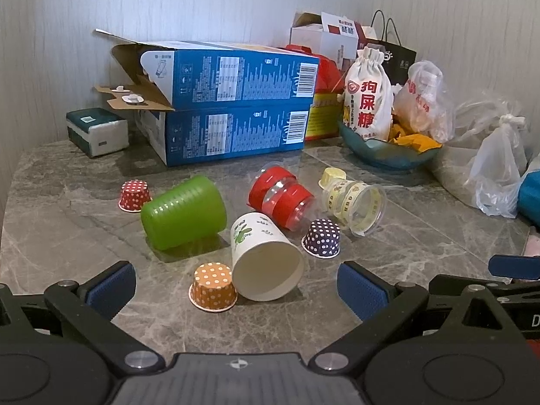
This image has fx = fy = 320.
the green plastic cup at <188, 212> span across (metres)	0.063
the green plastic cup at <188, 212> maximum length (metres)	0.092
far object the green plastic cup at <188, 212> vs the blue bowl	blue bowl
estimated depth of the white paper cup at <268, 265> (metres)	0.289
